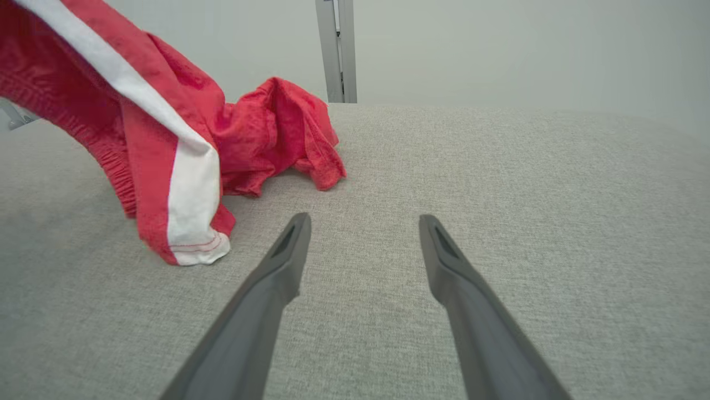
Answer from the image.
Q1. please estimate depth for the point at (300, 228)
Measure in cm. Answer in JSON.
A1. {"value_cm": 9.4}

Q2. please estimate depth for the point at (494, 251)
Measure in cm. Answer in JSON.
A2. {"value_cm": 17.7}

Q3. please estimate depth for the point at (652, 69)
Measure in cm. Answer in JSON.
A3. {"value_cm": 53.4}

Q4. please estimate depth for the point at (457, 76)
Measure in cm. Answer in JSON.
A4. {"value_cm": 60.7}

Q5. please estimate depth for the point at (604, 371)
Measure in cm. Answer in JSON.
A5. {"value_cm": 12.5}

